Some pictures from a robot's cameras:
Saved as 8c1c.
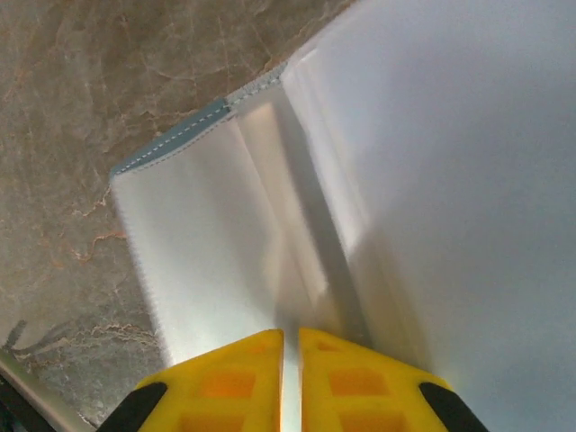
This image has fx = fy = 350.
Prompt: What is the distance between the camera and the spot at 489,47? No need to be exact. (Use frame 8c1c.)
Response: 0.06 m

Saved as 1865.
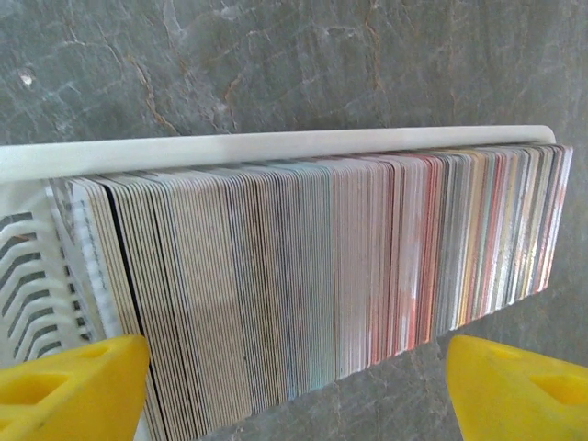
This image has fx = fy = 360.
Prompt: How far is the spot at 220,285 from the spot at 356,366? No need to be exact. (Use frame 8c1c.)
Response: 0.06 m

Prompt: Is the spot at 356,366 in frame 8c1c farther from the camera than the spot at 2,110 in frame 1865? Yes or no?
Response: no

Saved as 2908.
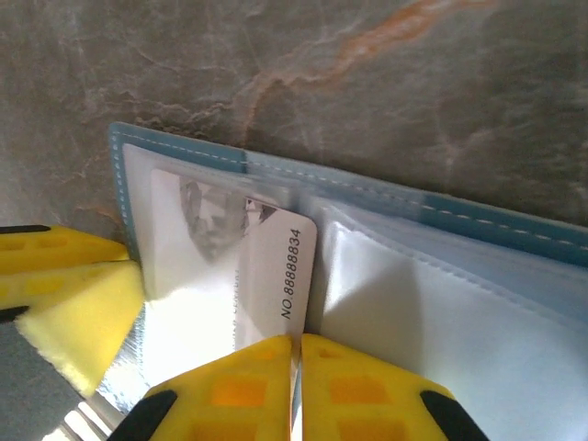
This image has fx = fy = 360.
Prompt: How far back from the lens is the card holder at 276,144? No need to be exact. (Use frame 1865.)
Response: 0.12 m

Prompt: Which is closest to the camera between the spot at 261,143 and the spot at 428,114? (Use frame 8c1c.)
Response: the spot at 428,114

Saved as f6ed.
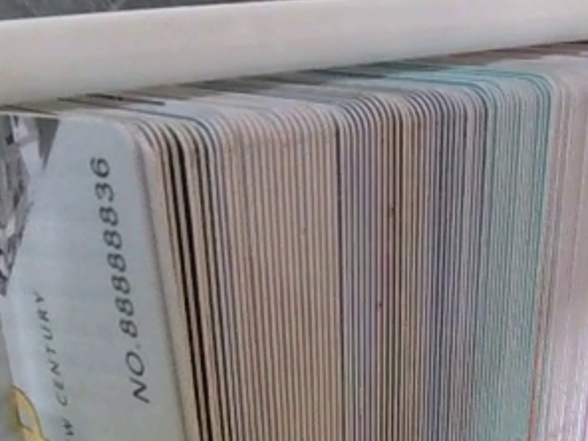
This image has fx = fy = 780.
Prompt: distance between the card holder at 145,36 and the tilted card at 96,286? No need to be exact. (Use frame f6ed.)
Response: 0.03 m

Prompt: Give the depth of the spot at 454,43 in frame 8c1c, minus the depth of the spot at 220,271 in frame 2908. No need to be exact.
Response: -0.03 m

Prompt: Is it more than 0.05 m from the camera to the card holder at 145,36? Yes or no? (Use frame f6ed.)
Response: yes

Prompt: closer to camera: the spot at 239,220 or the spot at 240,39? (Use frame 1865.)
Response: the spot at 239,220

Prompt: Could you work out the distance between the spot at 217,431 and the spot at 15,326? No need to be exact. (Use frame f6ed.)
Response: 0.03 m

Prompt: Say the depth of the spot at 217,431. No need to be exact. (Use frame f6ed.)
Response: 0.08 m

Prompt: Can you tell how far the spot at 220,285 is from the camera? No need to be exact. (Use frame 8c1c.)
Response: 0.12 m

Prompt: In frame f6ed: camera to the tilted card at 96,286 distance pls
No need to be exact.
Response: 0.08 m

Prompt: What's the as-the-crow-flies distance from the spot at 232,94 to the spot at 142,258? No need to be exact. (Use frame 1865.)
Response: 0.08 m

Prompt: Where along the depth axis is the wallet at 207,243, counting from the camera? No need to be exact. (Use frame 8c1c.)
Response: 0.12 m

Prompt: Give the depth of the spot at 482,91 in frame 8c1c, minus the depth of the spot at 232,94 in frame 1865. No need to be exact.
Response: -0.08 m

